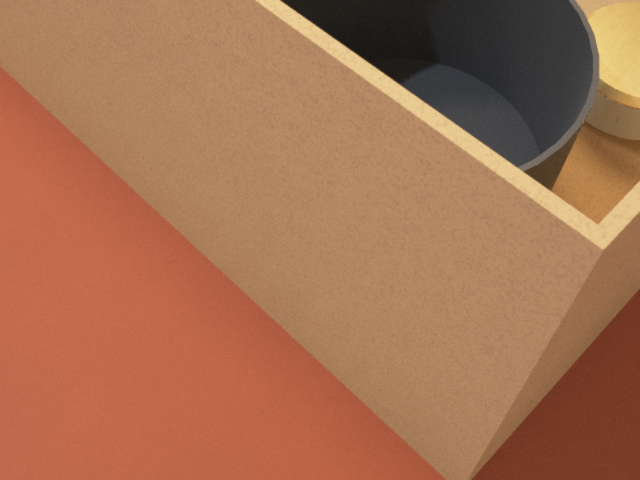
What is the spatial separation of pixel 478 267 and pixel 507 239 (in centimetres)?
2.1

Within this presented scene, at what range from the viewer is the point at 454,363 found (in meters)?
0.271

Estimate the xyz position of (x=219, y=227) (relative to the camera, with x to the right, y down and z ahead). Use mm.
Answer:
(-48, -6, 373)

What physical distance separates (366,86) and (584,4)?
0.377m

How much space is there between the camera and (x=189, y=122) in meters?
0.312

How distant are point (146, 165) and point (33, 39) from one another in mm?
88

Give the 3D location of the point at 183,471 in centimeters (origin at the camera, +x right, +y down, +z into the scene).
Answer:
(-6.4, 10.8, 36.6)

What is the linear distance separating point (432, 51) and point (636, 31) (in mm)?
118

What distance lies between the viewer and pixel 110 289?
1.366ft

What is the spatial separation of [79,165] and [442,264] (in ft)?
0.960

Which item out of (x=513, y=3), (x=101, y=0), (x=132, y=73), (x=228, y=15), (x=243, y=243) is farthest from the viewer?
(x=513, y=3)

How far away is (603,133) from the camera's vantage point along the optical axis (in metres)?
0.463

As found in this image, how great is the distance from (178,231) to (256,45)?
220 millimetres

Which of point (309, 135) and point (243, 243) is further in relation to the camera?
point (243, 243)

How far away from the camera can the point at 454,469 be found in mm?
345

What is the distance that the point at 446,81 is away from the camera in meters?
0.480

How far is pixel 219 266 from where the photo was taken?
41.8cm

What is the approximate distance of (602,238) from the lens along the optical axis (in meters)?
0.173

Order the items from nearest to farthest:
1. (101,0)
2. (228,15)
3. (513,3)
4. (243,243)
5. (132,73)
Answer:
(228,15)
(101,0)
(132,73)
(243,243)
(513,3)

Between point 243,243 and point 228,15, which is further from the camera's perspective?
point 243,243

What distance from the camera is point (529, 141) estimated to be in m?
0.456

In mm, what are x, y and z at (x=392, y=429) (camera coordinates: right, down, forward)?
(35, 91, 375)
